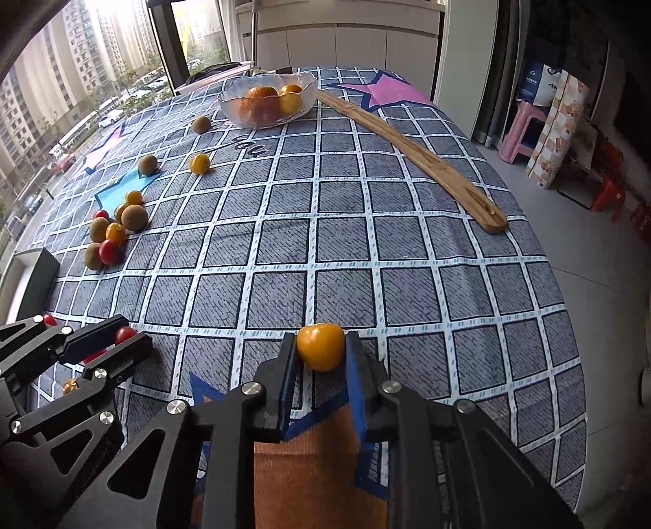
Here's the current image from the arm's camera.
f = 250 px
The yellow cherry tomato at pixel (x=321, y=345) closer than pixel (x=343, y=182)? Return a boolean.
true
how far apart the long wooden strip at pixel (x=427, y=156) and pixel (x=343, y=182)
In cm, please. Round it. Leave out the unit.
9
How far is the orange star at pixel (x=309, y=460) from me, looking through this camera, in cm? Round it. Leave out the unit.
10
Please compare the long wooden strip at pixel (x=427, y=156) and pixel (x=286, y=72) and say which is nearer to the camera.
long wooden strip at pixel (x=427, y=156)
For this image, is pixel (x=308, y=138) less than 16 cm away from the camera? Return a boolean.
false
